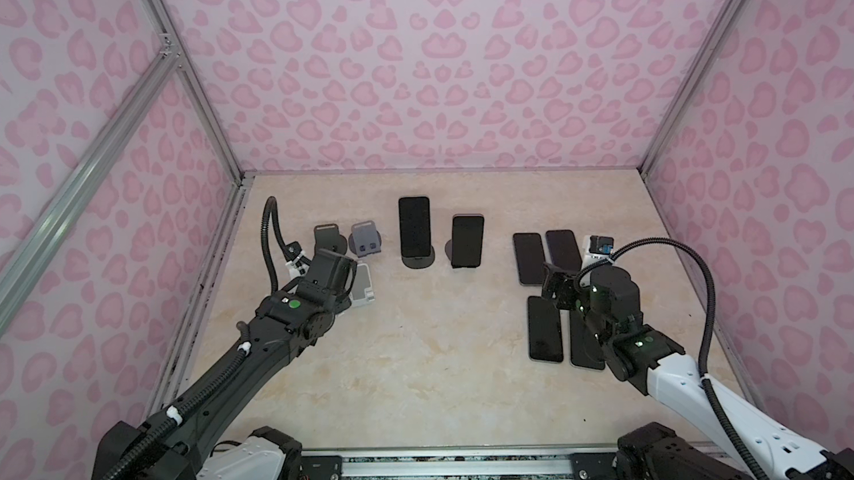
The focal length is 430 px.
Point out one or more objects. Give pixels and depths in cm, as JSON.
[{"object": "grey round phone stand", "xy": [364, 240], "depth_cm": 102.8}]
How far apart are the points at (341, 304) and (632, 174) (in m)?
0.934
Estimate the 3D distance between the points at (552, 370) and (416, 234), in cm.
40.3
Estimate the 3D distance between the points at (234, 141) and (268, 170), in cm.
12.9
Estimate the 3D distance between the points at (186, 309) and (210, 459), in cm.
55.5
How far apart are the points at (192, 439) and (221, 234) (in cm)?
79.6
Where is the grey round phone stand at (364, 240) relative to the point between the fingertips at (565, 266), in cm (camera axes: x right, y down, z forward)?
-42.1, -4.0, 17.5
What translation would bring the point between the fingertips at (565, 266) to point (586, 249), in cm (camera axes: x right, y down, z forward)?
0.3, -4.3, -10.4
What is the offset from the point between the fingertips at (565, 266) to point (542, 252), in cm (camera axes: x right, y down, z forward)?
1.0, -0.7, 19.4
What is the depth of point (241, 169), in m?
1.251
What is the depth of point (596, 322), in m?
0.677
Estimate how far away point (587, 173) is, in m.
1.233
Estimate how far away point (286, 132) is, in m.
1.150
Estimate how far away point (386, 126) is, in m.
1.145
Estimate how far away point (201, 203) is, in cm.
109.2
